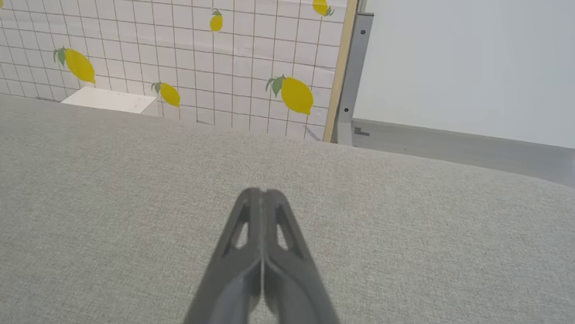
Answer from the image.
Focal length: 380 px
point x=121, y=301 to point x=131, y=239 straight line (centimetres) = 5.6
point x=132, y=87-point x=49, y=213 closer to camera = point x=49, y=213
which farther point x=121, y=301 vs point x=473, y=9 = point x=473, y=9
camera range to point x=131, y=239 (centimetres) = 28.6
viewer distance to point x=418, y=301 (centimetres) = 27.4
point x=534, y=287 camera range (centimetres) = 30.2
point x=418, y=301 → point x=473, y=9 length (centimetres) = 83.9
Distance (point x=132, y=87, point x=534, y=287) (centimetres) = 95.4
